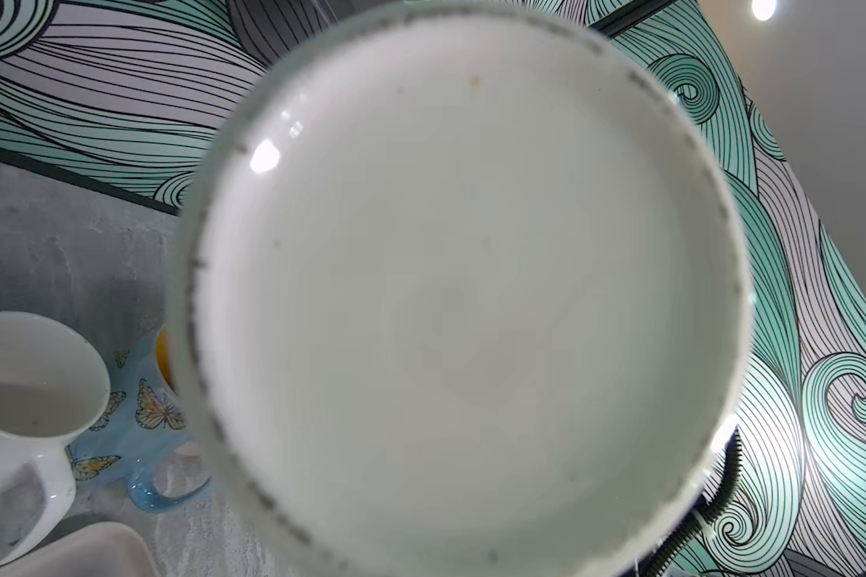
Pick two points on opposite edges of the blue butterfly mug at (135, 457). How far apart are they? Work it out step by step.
Physical span: about 12.1 cm
Edge pixels: (108, 364), (152, 512)
Apparent span = sqrt((152 - 108)^2 + (512 - 364)^2) = 154 px
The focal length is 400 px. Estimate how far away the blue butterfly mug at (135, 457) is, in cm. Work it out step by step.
Depth = focal length * physical span / apparent span = 400 * 12.1 / 154 = 31.4 cm
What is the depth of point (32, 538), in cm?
23.3
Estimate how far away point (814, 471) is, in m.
0.705
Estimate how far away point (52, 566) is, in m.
0.269
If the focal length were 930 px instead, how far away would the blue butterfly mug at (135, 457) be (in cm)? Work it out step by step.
Depth = focal length * physical span / apparent span = 930 * 12.1 / 154 = 73.1 cm
